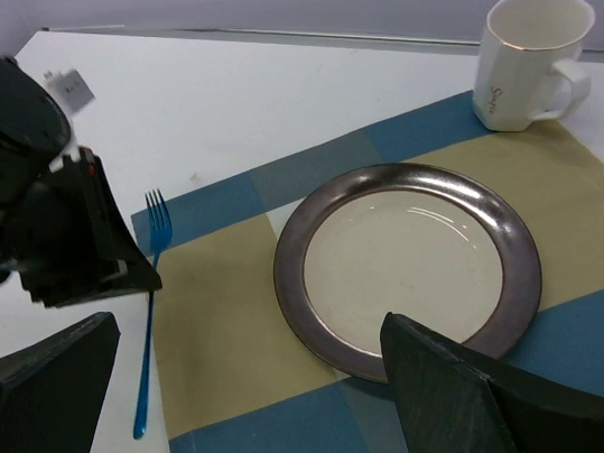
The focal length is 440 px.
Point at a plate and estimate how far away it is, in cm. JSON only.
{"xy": [415, 241], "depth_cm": 41.5}
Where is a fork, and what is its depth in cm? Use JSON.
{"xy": [161, 228], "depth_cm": 49.8}
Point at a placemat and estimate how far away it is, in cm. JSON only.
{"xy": [286, 443], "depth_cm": 36.0}
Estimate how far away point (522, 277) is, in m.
0.36
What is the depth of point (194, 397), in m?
0.40
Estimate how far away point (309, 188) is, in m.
0.48
